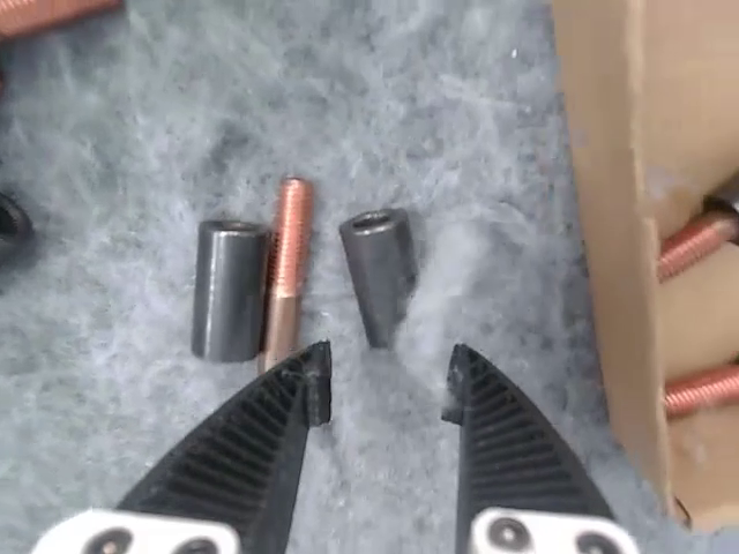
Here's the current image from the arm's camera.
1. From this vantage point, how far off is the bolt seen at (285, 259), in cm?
~14.3 centimeters
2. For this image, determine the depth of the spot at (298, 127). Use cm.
~13.9 centimeters
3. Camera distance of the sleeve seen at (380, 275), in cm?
~14.3 centimeters
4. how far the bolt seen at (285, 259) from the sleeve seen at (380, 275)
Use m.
~0.026 meters
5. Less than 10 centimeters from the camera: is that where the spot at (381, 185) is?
No
